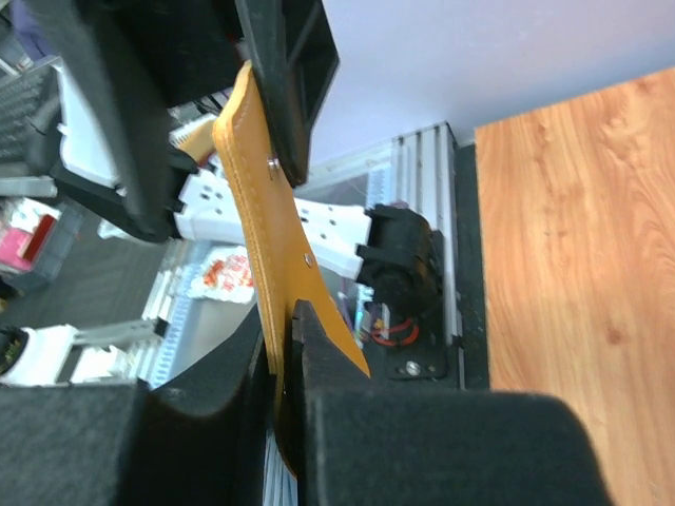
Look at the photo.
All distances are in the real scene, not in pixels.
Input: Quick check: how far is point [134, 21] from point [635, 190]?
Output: 53.1 cm
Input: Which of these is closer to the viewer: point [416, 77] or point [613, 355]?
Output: Point [613, 355]
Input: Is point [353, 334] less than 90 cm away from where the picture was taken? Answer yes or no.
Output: Yes
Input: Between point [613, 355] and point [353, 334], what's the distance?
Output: 27.8 cm
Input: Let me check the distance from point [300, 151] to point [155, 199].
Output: 5.6 cm
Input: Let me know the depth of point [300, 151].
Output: 15.0 cm
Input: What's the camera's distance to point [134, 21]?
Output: 17.3 cm
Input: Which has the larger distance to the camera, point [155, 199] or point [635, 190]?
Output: Point [635, 190]
